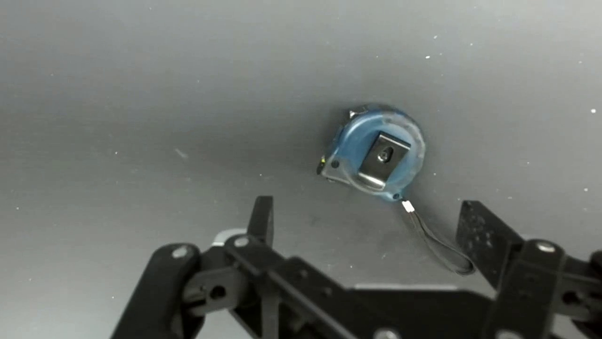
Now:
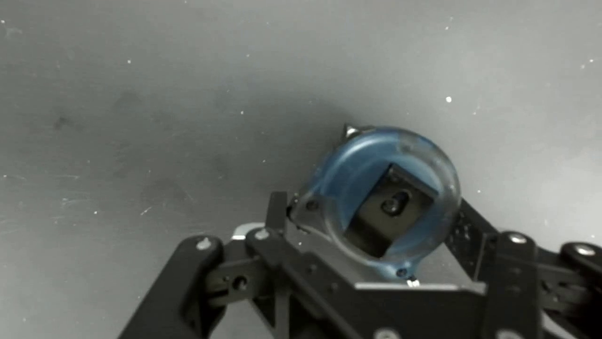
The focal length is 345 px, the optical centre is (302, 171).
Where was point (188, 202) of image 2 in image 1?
[410, 241]
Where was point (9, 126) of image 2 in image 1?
[281, 233]
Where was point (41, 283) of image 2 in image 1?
hidden
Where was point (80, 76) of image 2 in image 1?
[318, 189]
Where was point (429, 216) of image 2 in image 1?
moved
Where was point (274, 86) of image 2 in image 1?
[454, 149]
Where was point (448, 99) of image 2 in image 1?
[593, 110]
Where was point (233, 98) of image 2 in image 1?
[426, 167]
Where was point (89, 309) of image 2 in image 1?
hidden
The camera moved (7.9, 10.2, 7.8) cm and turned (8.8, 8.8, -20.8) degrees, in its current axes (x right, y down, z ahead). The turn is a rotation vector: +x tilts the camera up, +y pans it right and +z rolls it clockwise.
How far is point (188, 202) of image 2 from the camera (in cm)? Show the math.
In image 1: (410, 241)
Lens distortion: small
With the camera's turn undone = (410, 241) rotated by (-8.8, -8.8, 20.8) degrees = (317, 320)
Shift in x = 317 − 188 = 129 px
Pixels from centre = 317 − 302 = 15 px
Depth = (focal length × move right − pixels from centre × move ahead) ÷ shift = (345 × 7.9 − 15 × 7.8) ÷ 129 = (2725.5 − 117) ÷ 129 = 2608.5 ÷ 129 = 20.2 cm
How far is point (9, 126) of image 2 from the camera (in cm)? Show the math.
In image 1: (281, 233)
Lens distortion: small
With the camera's turn undone = (281, 233) rotated by (-8.8, -8.8, 20.8) degrees = (194, 269)
Shift in x = 194 − 9 = 185 px
Pixels from centre = 194 − 302 = -108 px
Depth = (focal length × move right − pixels from centre × move ahead) ÷ shift = (345 × 7.9 − (-108) × 7.8) ÷ 185 = (2725.5 − (-842.4)) ÷ 185 = 3567.9 ÷ 185 = 19.3 cm
